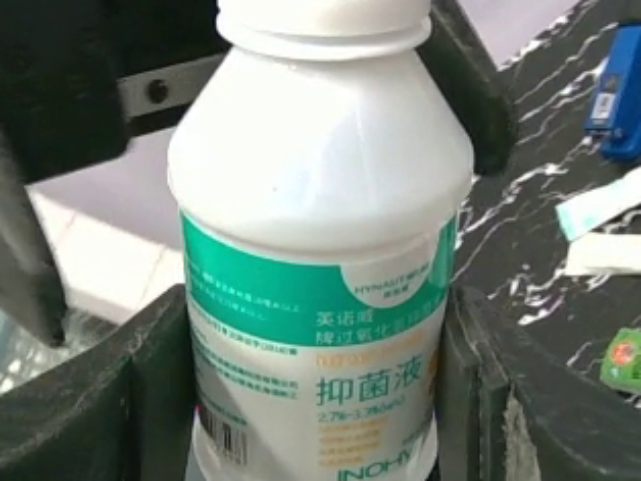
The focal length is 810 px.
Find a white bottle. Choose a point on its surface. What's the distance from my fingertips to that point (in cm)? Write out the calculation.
Where the fingertips would meet: pixel (321, 299), depth ≈ 14.9 cm
White bottle: pixel (319, 159), depth ≈ 10.4 cm
Forward = object depth - fingertip depth = 10.4 - 14.9 = -4.5 cm
Right of the fingertips ≈ 0.2 cm
Down from the fingertips ≈ -2.3 cm
Distance = sqrt(forward^2 + right^2 + down^2) = sqrt((-4.5)^2 + 0.2^2 + (-2.3)^2) = 5.1 cm
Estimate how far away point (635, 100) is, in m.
0.56
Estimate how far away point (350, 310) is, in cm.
11.2
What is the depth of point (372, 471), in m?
0.13
